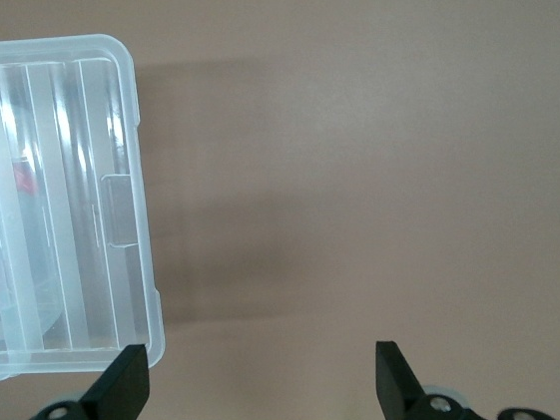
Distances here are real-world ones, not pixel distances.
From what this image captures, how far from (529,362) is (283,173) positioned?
52.3 cm

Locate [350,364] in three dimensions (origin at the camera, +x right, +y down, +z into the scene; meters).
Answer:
(0.122, 0.265, 0.658)

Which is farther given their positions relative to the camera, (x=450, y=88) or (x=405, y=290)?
(x=405, y=290)

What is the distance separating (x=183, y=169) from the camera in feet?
2.047

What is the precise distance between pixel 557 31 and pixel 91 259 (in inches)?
30.27

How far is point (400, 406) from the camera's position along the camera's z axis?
116 mm

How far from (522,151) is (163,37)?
0.581 metres

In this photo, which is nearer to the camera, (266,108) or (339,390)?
(266,108)

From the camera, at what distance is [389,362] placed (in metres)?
0.128

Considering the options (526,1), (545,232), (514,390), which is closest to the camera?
(526,1)

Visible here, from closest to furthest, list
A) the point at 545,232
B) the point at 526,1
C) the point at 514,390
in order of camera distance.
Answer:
the point at 526,1, the point at 545,232, the point at 514,390

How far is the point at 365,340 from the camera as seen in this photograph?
649 mm

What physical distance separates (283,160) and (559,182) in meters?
0.432

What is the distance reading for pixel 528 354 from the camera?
25.07 inches

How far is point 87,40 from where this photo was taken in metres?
0.422

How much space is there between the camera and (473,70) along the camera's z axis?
0.571 meters

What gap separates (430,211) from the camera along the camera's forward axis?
1.998 ft

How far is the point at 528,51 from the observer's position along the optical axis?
56.2 centimetres

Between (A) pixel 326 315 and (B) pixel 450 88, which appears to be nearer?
(B) pixel 450 88

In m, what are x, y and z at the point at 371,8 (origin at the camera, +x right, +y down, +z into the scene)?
(0.137, -0.300, 0.566)

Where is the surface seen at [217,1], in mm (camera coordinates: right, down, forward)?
(-94, -314, 579)

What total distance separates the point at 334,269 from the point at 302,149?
0.666 feet

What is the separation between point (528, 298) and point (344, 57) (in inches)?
19.31
